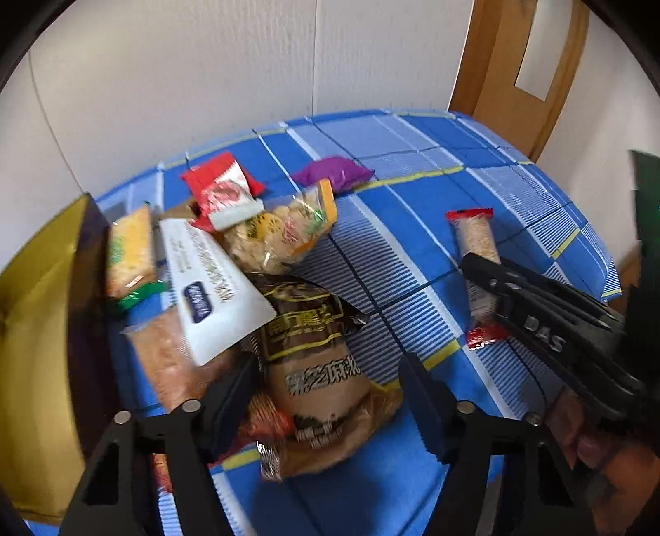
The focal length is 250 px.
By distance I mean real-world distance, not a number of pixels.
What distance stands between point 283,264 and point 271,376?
0.069 metres

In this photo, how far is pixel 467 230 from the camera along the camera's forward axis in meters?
0.176

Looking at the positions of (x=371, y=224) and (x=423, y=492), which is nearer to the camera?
(x=423, y=492)

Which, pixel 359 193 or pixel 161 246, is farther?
pixel 359 193

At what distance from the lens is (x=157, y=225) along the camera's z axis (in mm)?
195

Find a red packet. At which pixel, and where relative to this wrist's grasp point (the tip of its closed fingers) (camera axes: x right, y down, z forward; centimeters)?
(225, 186), offset (-7.6, -11.0, 3.7)

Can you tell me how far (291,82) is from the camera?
0.937 feet

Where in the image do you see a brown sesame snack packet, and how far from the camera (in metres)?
(322, 392), 0.108 metres

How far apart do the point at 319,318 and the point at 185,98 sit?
0.343 m

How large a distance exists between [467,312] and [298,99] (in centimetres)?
38.0

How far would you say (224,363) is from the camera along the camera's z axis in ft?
0.402

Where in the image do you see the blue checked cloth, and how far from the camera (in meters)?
(454, 165), 0.267 meters

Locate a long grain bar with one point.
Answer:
(474,239)

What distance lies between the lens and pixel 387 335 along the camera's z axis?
15.3cm

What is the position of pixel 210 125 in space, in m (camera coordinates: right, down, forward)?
(-0.170, -0.234, 0.284)

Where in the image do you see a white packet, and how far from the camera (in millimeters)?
(210, 280), 131 millimeters

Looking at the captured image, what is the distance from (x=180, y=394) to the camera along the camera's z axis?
0.365 ft

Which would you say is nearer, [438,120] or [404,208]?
[404,208]

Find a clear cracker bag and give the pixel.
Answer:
(285, 235)

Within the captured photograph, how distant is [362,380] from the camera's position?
11.3 cm

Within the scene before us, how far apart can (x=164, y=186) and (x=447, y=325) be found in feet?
1.001

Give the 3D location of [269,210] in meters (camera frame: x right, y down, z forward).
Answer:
(-0.039, -0.051, 0.160)

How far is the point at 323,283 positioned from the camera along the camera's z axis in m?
0.170
